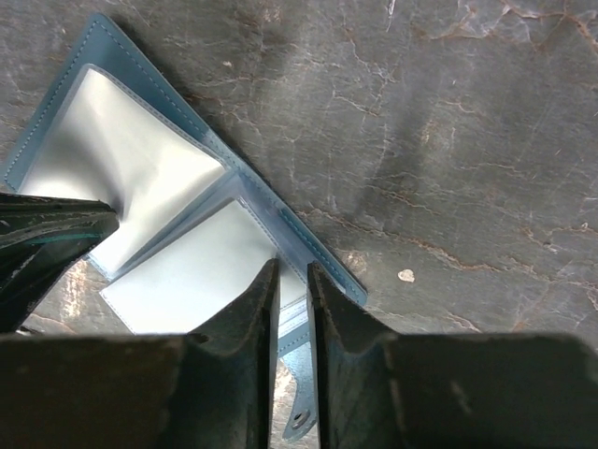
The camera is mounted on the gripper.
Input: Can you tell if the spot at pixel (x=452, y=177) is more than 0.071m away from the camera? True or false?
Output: true
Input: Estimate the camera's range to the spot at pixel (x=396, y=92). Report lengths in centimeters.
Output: 13.0cm from the camera.
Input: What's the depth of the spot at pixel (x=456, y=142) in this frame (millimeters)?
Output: The depth is 133mm.
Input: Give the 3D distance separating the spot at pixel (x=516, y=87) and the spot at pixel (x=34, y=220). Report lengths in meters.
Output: Roughly 0.172m.
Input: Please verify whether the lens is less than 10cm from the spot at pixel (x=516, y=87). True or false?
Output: false
